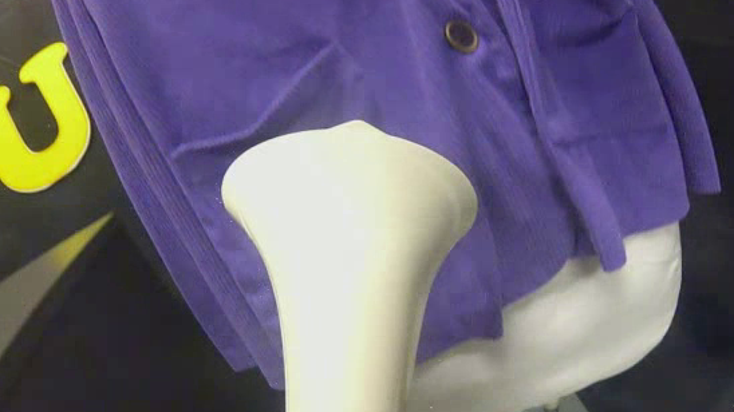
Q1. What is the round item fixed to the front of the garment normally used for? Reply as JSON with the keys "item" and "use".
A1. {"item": "button", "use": "fastening the garment closed"}

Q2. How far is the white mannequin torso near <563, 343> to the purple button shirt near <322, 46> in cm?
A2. 27.8 cm.

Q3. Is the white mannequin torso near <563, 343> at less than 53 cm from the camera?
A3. Yes.

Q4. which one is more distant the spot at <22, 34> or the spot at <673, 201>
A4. The spot at <22, 34>.

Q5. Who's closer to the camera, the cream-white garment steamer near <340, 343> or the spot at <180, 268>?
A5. The cream-white garment steamer near <340, 343>.

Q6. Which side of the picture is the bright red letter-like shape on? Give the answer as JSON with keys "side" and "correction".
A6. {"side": "left", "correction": "The letter-like shape is yellow, not red."}

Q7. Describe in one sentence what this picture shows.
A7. A cream-white tool with a flared head, which looks like a garment steamer, is held in front of a purple garment on a white mannequin, with a yellow letter-like shape on the dark background at the left.

